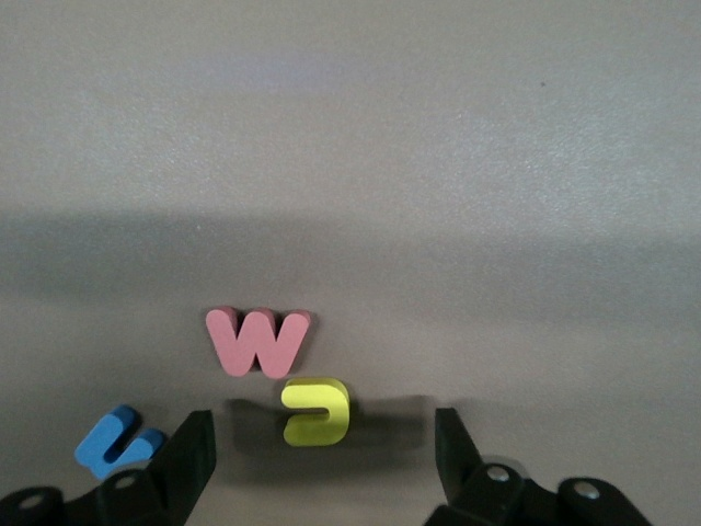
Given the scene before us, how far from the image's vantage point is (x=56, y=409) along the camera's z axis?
0.534ft

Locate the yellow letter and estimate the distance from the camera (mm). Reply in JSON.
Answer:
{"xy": [338, 412], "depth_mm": 152}

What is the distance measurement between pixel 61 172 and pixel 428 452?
6.72 inches

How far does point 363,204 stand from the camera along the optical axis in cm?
15.1

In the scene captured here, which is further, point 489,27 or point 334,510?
point 334,510

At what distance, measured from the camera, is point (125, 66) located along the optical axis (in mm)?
146

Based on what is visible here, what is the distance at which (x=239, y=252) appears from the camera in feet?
0.504

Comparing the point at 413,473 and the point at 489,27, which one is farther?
the point at 413,473

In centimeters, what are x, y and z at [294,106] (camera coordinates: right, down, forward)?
(-2.1, -5.5, 14.7)

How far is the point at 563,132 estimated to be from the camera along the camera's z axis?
0.146 m

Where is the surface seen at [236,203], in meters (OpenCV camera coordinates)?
(-0.042, -0.022, 0.152)

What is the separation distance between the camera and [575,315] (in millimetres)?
154

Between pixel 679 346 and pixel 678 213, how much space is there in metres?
0.049

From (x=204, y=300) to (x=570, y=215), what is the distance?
13.6 cm

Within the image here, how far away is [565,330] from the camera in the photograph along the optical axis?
0.155 m

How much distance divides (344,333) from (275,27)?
0.360ft

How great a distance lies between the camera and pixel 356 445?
162mm
